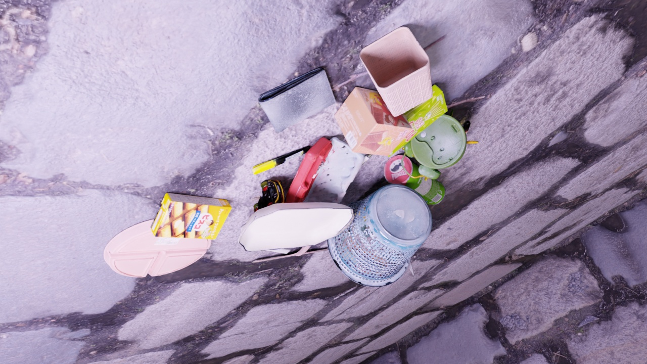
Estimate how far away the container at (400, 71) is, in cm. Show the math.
Edges: (381, 37), (419, 104)
Physical span ≈ 13.0 cm
Span in the image = √((419 − 381)² + (104 − 37)²) = 77 px
Focal length ≈ 460 px
Distance = focal length × physical span / span in the image = 460 × 13.0 / 77 = 77.7 cm
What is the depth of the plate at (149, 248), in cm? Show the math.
Edges: (109, 266), (211, 240)
Physical span ≈ 23.0 cm
Span in the image = √((211 − 109)² + (266 − 240)²) = 105 px
Distance = focal length × physical span / span in the image = 460 × 23.0 / 105 = 100.8 cm
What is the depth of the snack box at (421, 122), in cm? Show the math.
Edges: (390, 154), (445, 100)
Physical span ≈ 15.6 cm
Span in the image = √((445 − 390)² + (154 − 100)²) = 77 px
Distance = focal length × physical span / span in the image = 460 × 15.6 / 77 = 93.2 cm
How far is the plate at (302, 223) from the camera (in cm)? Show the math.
Edges: (242, 229), (352, 219)
Physical span ≈ 23.2 cm
Span in the image = √((352 − 242)² + (229 − 219)²) = 110 px
Distance = focal length × physical span / span in the image = 460 × 23.2 / 110 = 97.0 cm
